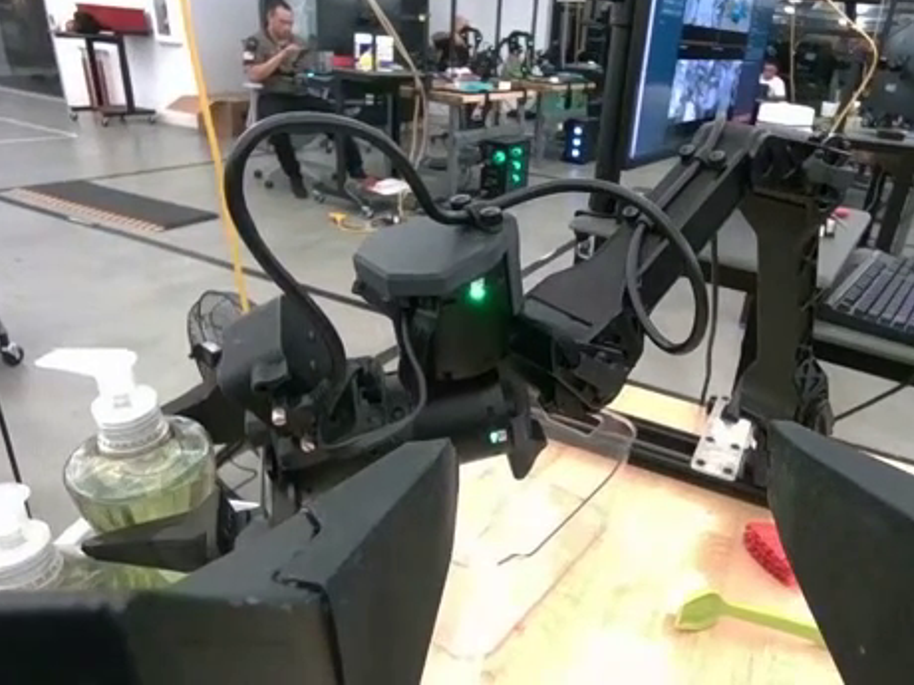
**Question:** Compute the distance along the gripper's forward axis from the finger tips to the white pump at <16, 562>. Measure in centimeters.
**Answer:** 11.7

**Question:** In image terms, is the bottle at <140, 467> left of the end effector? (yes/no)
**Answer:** Yes

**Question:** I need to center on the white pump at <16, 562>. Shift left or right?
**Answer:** left

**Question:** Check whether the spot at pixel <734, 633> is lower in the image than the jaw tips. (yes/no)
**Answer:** Yes

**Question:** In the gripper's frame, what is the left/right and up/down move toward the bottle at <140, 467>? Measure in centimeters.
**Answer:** left 21.4, down 11.6

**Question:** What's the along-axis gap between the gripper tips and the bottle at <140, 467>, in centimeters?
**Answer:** 18.0

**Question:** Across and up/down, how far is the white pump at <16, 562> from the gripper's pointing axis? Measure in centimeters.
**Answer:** left 22.8, down 12.3

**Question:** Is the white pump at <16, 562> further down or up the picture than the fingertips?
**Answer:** Down

